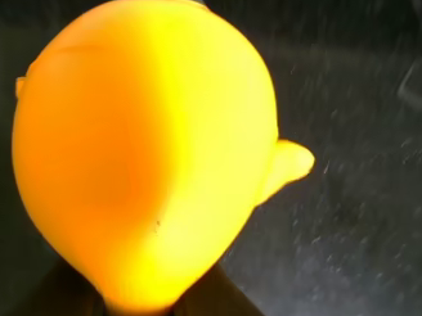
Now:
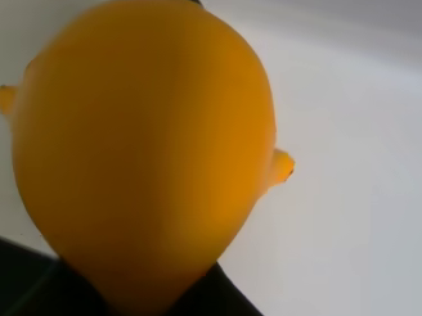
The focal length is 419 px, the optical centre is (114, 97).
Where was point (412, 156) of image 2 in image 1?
out of view
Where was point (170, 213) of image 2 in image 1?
moved
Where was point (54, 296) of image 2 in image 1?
on the gripper
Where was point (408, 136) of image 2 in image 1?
out of view
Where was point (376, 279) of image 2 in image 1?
out of view
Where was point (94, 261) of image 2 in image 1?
on the gripper
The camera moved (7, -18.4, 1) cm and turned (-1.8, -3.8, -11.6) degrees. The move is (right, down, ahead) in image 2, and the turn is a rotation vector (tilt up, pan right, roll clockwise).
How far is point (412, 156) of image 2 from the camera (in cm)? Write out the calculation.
In image 1: out of view, so can't triangulate
Depth by eye ≈ 18.0 cm
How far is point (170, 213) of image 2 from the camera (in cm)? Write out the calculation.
In image 1: it moved, so can't triangulate
Depth by eye ≈ 6.8 cm
